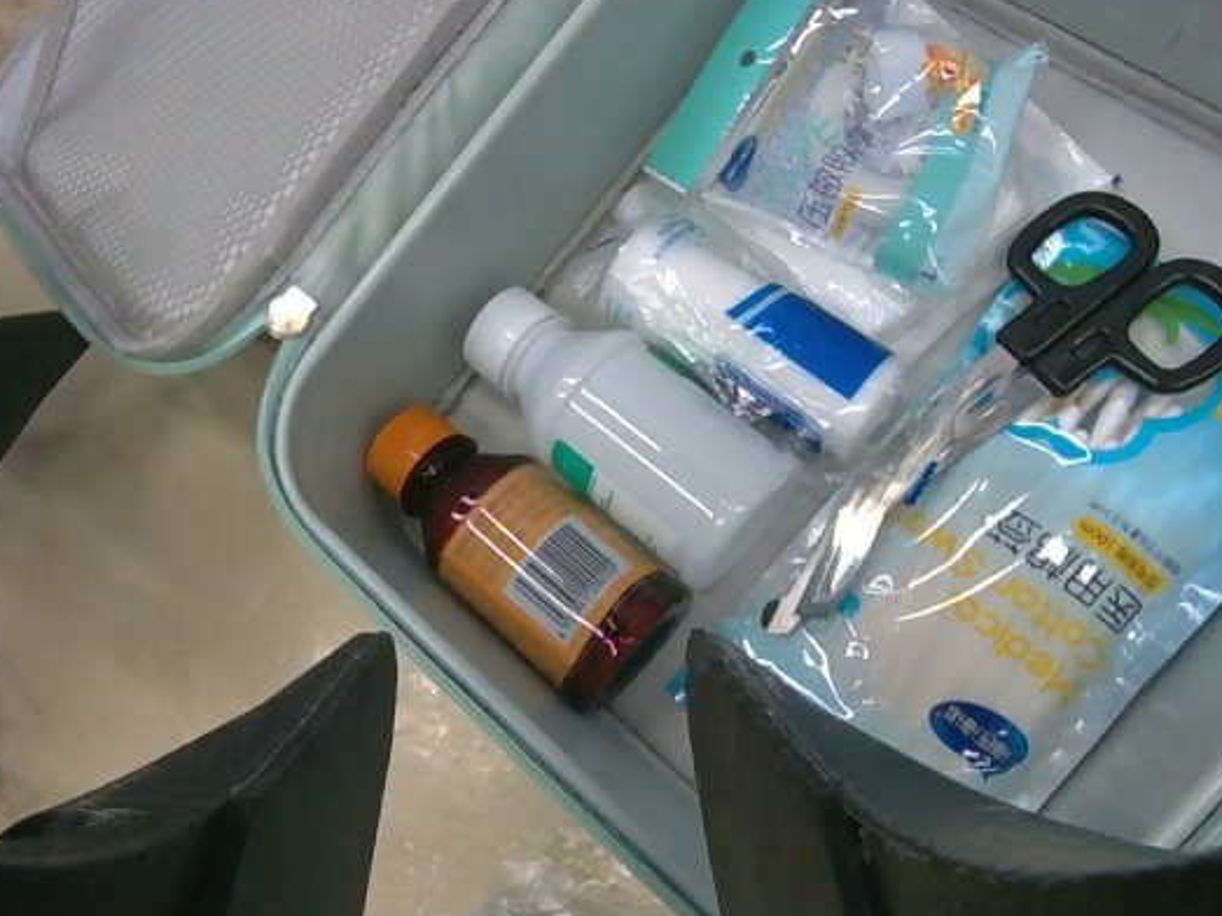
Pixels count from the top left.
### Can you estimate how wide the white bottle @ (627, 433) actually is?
Around 42 mm, I'd say.

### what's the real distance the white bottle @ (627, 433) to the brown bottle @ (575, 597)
~45 mm

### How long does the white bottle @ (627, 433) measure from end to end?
101 mm end to end.

